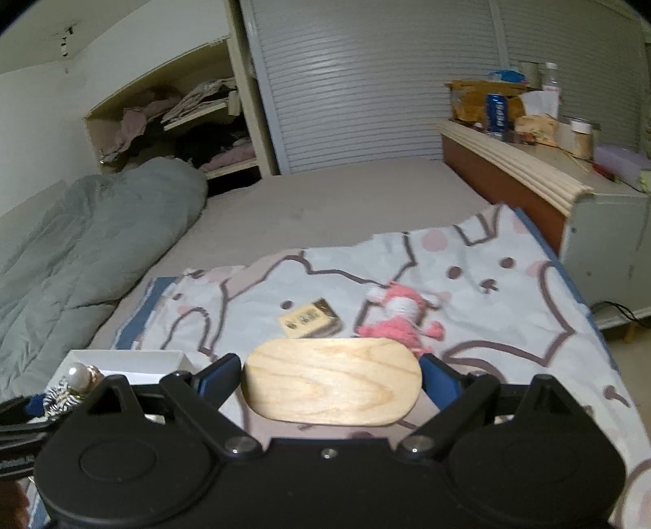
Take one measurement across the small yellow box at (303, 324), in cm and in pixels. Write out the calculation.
True span ~ 7.3 cm
Opposite edges: (283, 332), (335, 313)
Span in the image = sqrt((335 - 283)**2 + (332 - 313)**2) = 55 px
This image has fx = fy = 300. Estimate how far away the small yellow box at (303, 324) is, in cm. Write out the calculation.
Depth = focal length * true span / span in the image = 300 * 7.3 / 55 = 39.8 cm
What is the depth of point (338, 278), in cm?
49.6
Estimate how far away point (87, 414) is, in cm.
5.6
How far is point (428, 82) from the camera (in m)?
0.854
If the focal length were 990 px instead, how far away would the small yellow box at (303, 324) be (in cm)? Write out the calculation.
Depth = focal length * true span / span in the image = 990 * 7.3 / 55 = 131.4 cm
